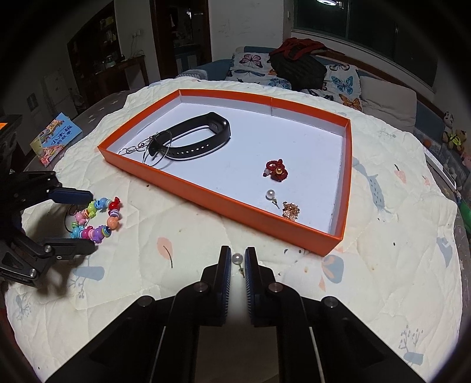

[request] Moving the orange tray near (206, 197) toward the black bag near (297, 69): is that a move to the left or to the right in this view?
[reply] Right.
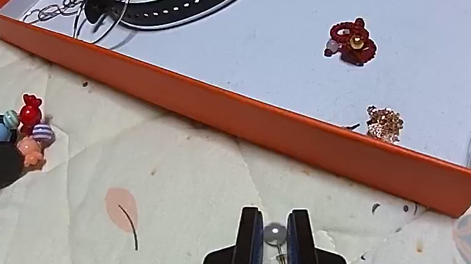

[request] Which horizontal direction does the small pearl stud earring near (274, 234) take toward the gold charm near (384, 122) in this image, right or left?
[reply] Right.
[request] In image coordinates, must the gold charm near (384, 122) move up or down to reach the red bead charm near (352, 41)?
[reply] Up.
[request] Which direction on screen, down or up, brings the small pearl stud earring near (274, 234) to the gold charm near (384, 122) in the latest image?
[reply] Up.
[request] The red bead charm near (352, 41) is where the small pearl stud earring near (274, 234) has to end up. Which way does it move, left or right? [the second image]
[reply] Right.
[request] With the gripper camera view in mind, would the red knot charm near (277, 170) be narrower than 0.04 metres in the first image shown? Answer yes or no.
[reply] Yes.
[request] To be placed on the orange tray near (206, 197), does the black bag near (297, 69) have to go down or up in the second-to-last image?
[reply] Down.
